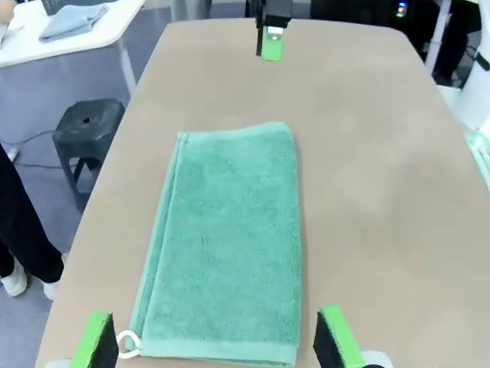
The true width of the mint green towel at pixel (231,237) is 183 mm.
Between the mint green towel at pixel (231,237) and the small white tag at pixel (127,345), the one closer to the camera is the small white tag.
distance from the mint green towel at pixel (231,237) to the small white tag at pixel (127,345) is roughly 174 mm
